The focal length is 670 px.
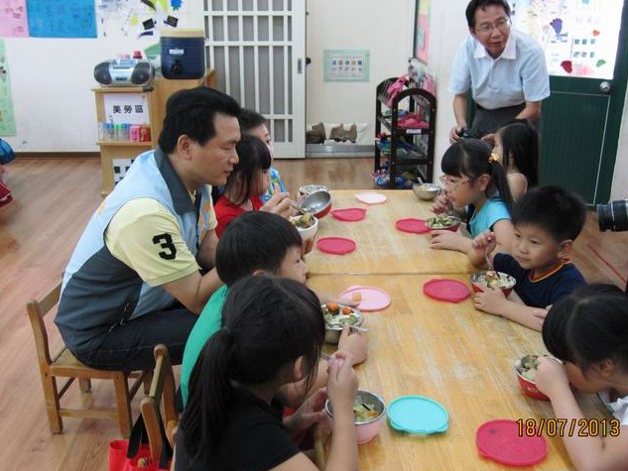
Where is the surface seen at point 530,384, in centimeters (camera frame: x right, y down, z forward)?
(46, 32, 142)

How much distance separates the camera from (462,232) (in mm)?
2525

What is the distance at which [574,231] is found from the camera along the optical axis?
1961 millimetres

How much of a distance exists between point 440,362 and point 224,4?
5.12 meters

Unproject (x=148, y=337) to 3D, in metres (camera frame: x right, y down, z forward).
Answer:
(-0.50, 0.31, 2.01)

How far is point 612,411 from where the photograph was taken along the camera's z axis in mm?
1386

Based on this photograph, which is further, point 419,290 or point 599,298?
point 419,290

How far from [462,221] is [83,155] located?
4.77 m

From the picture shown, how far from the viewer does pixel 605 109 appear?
448cm

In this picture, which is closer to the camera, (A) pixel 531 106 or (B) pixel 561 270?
(B) pixel 561 270

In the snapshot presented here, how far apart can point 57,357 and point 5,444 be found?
48cm

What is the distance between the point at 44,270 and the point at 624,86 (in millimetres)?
3803

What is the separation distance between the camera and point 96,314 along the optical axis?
6.50 feet

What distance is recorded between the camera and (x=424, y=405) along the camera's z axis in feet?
4.59

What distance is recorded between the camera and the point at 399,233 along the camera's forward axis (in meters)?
2.47

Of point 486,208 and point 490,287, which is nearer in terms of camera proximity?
point 490,287

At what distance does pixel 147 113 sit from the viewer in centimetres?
509

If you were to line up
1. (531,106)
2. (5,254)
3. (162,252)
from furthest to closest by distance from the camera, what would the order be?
1. (5,254)
2. (531,106)
3. (162,252)

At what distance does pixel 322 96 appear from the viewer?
6499 mm

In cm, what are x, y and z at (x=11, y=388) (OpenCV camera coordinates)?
(-123, 62, 270)

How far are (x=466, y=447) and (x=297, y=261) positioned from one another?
2.01 ft

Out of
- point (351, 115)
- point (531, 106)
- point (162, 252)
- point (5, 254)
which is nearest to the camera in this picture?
point (162, 252)

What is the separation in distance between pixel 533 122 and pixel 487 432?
2469mm
